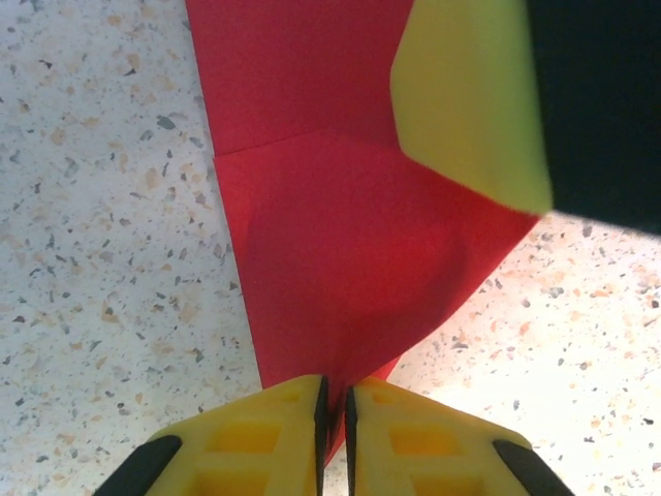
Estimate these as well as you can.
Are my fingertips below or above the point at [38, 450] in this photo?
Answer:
above
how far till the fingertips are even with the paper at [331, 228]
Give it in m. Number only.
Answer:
0.027
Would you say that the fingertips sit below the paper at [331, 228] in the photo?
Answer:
yes
